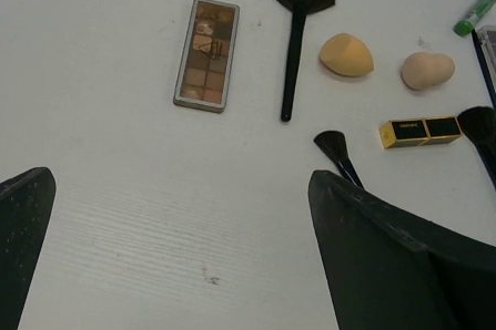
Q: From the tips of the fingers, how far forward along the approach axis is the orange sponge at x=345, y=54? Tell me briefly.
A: That'd be 0.25 meters.
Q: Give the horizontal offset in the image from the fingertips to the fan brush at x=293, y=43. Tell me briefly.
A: For the fan brush at x=293, y=43: 0.11 meters right.
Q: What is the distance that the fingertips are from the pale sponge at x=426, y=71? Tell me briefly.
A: Around 0.38 meters to the pale sponge at x=426, y=71.
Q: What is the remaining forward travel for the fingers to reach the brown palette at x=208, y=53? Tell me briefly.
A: 0.26 meters.
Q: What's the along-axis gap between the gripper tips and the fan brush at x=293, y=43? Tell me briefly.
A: It's 0.28 meters.
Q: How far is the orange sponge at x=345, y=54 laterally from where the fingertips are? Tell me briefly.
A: I'd say 0.15 meters right.
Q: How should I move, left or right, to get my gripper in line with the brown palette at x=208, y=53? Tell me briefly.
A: Right!
